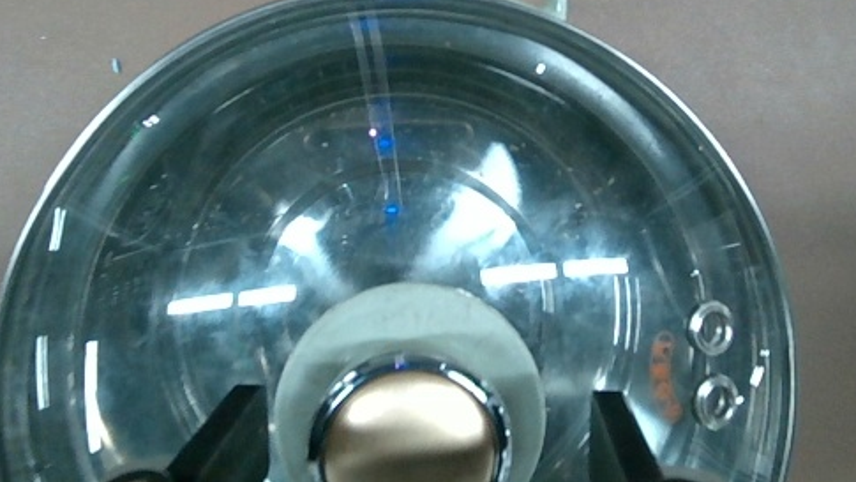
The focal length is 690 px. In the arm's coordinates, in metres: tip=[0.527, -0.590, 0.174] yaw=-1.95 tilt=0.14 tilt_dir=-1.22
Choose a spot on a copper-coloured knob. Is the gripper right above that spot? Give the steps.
Copper-coloured knob: pixel (406, 454)
Spot straight below the gripper: (428, 437)
Gap right in the image ≈ -0.005 m
Gap up in the image ≈ 0.002 m
Image right, in the arm's axes = (cos(yaw), sin(yaw)) = (cos(-1.95), sin(-1.95)) = (-0.370, -0.929)
Image up, in the arm's axes = (-sin(yaw), cos(yaw)) = (0.929, -0.370)
Move = gap right * image right + gap up * image up = -0.005 * (-0.370, -0.929) + 0.002 * (0.929, -0.370) = (0.004, 0.004) m
Target = tip + move = (0.527, -0.590) + (0.004, 0.004) = (0.531, -0.586) m
Length of the move = sqrt(0.004^2 + 0.004^2) = 0.006 m
Lined up (within 0.02 m)? 0.006 < 0.02, so yes
